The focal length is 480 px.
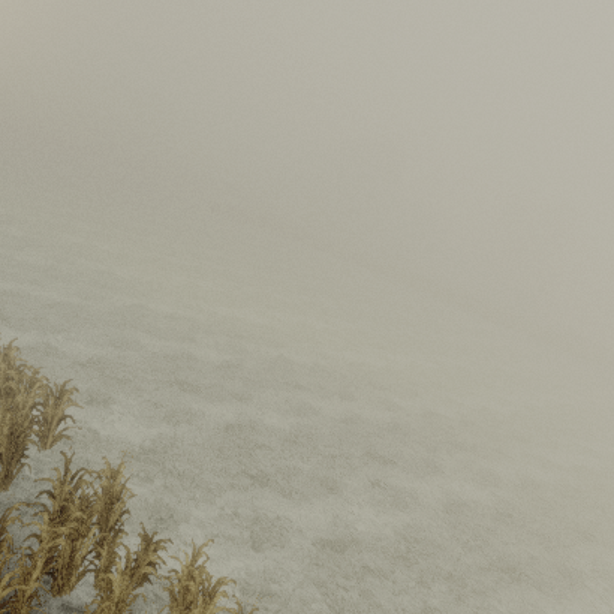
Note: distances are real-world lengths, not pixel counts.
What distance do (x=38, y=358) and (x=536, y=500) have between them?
1772 cm

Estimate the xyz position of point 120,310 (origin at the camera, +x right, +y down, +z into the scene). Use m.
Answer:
(-8.32, 0.26, 21.42)

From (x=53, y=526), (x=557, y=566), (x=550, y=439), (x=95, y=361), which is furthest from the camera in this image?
(x=550, y=439)

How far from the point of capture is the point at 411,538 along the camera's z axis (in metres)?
12.3

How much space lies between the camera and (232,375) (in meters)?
18.6

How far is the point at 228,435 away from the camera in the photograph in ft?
46.7

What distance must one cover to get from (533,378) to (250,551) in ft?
109

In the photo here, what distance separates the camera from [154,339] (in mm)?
19513

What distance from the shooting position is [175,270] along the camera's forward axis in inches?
1274

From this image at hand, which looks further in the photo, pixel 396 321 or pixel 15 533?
pixel 396 321

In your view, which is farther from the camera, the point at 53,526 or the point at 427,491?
the point at 427,491

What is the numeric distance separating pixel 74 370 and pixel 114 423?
10.2 ft

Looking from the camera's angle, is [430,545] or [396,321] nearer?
[430,545]

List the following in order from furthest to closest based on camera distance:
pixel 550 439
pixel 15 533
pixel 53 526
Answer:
pixel 550 439, pixel 15 533, pixel 53 526

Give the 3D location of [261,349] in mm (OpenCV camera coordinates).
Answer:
(-2159, 2106, 22545)

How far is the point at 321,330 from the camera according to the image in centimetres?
3017

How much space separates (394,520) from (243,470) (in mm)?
4411
